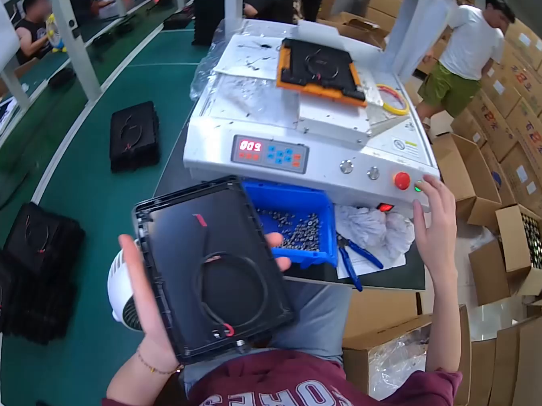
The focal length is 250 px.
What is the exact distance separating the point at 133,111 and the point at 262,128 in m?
0.400

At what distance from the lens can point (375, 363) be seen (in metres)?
0.607

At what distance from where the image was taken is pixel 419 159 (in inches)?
15.59

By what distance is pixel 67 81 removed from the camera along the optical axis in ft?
2.248

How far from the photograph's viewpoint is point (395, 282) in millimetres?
452

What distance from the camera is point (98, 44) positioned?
0.896 m

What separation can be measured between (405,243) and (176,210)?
428mm

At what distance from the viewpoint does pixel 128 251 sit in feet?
0.632

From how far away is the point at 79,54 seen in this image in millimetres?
445

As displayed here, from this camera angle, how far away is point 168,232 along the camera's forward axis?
214 millimetres

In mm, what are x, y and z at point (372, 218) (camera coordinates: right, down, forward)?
(187, 27, 424)

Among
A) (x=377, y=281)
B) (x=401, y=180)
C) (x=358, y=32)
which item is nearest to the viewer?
(x=401, y=180)

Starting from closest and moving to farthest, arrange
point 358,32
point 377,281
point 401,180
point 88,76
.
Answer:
point 401,180
point 377,281
point 88,76
point 358,32

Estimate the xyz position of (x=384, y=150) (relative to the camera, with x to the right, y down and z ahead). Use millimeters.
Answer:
(199, -91, 389)

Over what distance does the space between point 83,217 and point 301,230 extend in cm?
46.2

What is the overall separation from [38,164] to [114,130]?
1.021ft

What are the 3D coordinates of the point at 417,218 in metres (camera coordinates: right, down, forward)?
(0.231, 0.023, 0.337)

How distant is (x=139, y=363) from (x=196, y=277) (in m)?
0.142

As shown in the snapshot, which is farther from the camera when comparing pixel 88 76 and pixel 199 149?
pixel 88 76

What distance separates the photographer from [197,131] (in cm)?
36.2

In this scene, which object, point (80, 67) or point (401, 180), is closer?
point (401, 180)

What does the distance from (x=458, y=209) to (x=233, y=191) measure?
1799 mm
